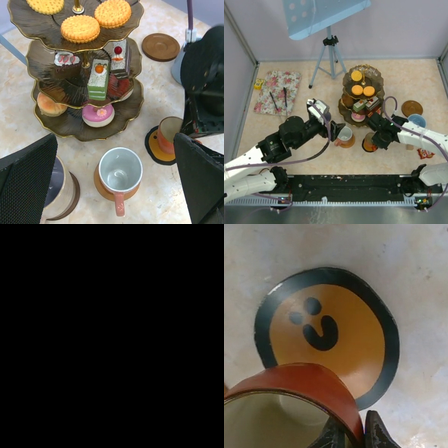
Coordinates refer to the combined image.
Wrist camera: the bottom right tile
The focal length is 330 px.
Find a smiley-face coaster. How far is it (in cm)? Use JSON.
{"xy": [327, 331], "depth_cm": 17.8}
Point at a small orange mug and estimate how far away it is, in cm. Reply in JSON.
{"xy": [295, 376], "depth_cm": 12.8}
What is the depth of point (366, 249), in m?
0.153
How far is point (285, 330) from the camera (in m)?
0.182
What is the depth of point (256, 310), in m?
0.180
